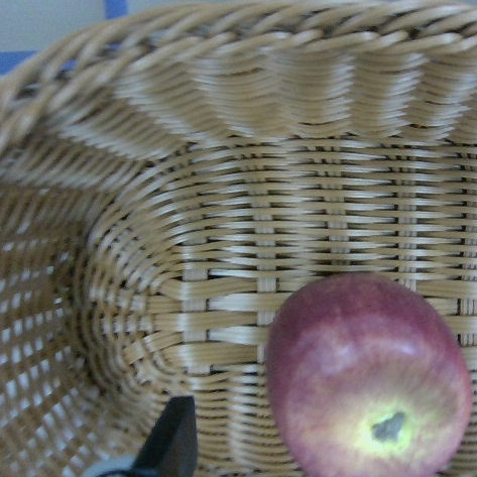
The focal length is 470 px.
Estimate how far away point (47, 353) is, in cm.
20.9
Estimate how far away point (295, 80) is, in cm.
16.8
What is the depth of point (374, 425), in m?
0.156
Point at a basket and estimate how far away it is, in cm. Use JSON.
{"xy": [194, 159], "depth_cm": 20.9}
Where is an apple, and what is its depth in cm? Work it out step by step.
Location: (371, 391)
Edges: (266, 374), (468, 374)
Apparent size = 468 - 266 = 202 px
Real size ≈ 7.0 cm
Distance = focal length · real size / apparent size = 470 · 7.0 / 202 = 16.3 cm
